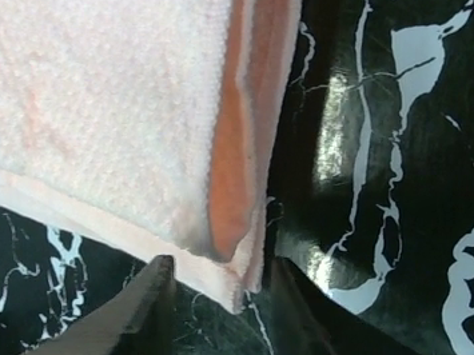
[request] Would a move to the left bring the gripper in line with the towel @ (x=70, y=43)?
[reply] Yes.
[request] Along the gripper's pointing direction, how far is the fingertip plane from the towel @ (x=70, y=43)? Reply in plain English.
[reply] Estimated 0.063 m.
